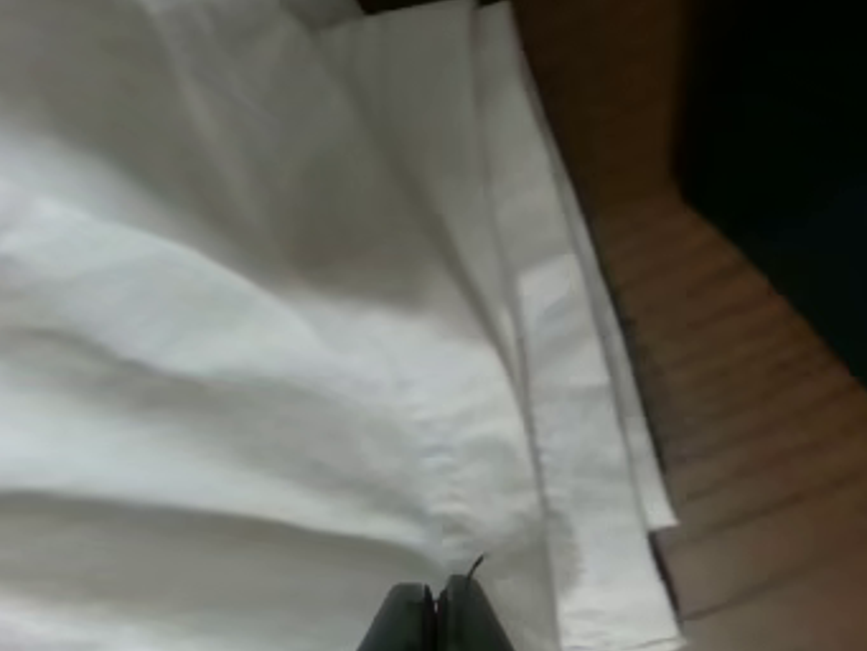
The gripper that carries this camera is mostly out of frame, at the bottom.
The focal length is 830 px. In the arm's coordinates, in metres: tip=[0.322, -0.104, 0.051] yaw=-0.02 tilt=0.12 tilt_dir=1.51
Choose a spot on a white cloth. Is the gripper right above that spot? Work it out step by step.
White cloth: at (100, 344)
Where the gripper would land: (434, 433)
Offset right in the picture ≈ -0.060 m
Offset up in the picture ≈ 0.016 m
Picture right, in the arm's axes = (cos(yaw), sin(yaw)) = (cos(-0.02), sin(-0.02)) = (1.000, -0.020)
Picture up, in the arm's axes = (-sin(yaw), cos(yaw)) = (0.020, 1.000)
Move = offset right × picture right + offset up × picture up = -0.060 × (1.000, -0.020) + 0.016 × (0.020, 1.000) = (-0.060, 0.017) m
New position = tip + move = (0.322, -0.104) + (-0.060, 0.017) = (0.262, -0.087) m
Length of the move = √((-0.060)² + 0.017²) = 0.062 m
Lined up (within 0.02 m)? 0.062 ≥ 0.02, so no
